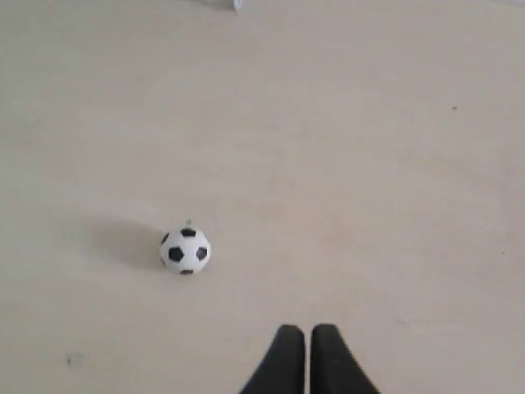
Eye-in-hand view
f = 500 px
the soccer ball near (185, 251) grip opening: 3.4 centimetres.
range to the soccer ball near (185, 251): 34.9 centimetres.
